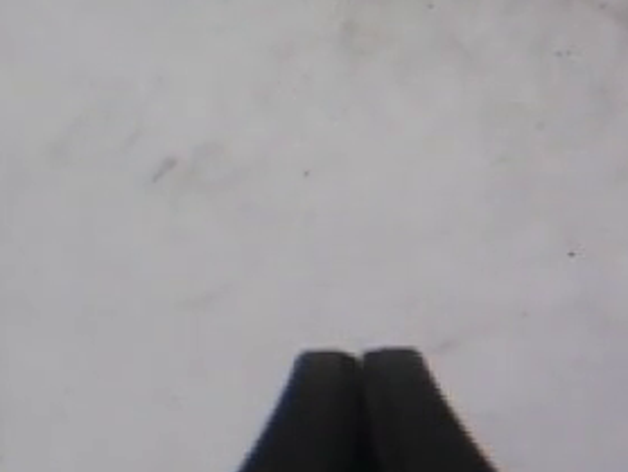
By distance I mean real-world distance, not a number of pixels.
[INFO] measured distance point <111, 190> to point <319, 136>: 6.9 centimetres
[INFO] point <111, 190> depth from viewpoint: 32.3 centimetres
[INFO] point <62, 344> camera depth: 33.1 centimetres
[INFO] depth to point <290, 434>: 9.8 centimetres
